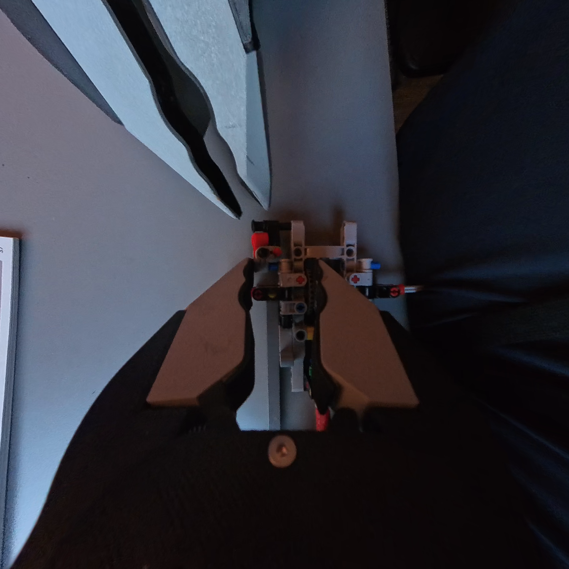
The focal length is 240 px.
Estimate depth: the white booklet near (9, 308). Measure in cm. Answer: 13.9
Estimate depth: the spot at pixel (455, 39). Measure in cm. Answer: 19.7
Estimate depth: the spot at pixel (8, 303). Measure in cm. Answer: 13.9
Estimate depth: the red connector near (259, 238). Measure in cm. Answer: 13.8
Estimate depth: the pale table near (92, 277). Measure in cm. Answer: 14.7
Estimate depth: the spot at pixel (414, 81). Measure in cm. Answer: 20.9
